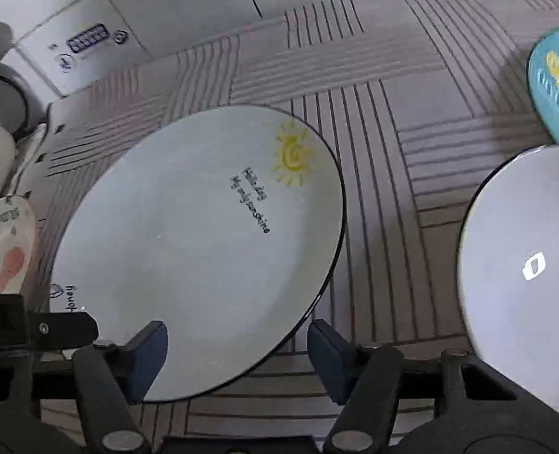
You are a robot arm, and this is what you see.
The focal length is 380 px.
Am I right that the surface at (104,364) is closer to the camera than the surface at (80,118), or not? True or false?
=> true
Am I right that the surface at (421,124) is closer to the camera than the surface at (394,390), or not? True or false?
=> false
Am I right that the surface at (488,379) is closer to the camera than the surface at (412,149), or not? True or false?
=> true
